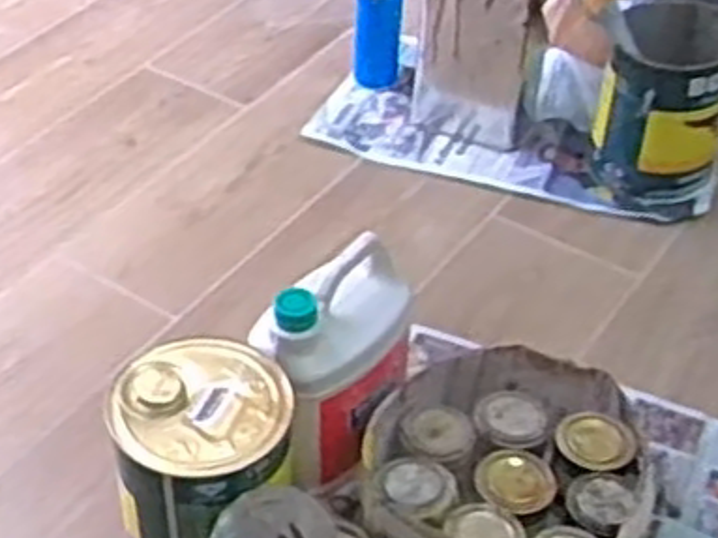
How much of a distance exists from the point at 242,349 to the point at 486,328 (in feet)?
1.820

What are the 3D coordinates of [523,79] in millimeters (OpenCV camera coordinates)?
(215, -251, 1608)

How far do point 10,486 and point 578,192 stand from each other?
0.865m

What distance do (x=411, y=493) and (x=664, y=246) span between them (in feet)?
1.808

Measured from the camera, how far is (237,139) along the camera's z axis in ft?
5.479

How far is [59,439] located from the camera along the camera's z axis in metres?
1.290

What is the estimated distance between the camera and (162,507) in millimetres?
1013

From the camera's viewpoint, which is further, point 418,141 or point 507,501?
point 418,141

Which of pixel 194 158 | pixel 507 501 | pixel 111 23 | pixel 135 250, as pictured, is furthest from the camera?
pixel 111 23

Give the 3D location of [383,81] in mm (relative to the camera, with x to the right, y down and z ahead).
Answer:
(33, -278, 1769)

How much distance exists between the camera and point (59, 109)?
5.735 feet

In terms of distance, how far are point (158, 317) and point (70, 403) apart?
0.498 ft

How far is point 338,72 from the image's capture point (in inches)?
70.57

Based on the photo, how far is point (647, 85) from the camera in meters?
1.547

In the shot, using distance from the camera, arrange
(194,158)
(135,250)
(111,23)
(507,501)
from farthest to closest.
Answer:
(111,23) > (194,158) > (135,250) > (507,501)

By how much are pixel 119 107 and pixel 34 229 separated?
34.3 centimetres

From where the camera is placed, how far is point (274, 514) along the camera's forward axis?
0.837 metres

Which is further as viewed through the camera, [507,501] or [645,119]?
[645,119]

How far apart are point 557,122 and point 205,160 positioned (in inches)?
18.97

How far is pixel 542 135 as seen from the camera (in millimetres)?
1673

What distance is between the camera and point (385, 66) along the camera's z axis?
175.5 centimetres

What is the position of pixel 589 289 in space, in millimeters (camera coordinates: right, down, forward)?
(278, 25, 1490)

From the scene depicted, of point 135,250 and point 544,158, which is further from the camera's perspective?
point 544,158
